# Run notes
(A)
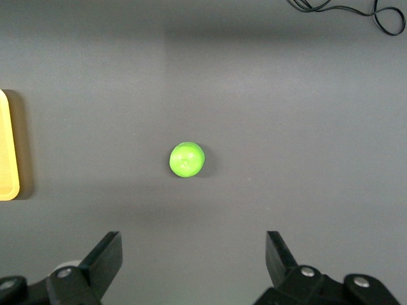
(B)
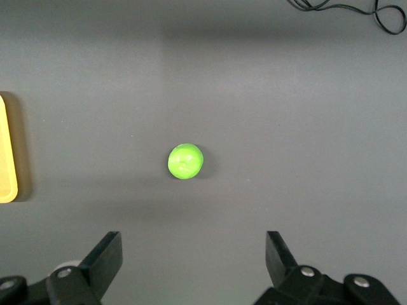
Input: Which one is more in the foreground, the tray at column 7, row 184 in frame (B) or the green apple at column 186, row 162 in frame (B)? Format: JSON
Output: {"value": "green apple"}
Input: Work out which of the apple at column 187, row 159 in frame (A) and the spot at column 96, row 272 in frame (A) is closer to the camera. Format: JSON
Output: {"value": "spot at column 96, row 272 in frame (A)"}
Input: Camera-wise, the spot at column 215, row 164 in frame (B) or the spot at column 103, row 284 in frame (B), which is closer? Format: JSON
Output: {"value": "spot at column 103, row 284 in frame (B)"}
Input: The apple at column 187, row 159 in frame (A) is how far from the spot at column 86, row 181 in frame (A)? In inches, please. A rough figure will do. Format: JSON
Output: {"value_in": 11}
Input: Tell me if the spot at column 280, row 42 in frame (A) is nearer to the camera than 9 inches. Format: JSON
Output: {"value": false}
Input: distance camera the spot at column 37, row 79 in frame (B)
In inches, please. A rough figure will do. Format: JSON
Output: {"value_in": 22}
